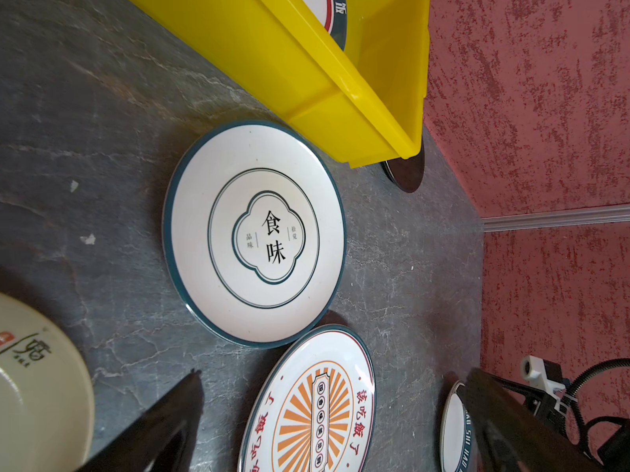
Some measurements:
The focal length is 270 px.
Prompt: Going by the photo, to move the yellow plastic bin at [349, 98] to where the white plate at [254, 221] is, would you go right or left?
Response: left

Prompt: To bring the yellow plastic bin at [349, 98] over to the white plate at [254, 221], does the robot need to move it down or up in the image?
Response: down

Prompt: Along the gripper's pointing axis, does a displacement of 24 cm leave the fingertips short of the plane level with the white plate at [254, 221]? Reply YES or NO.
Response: NO.

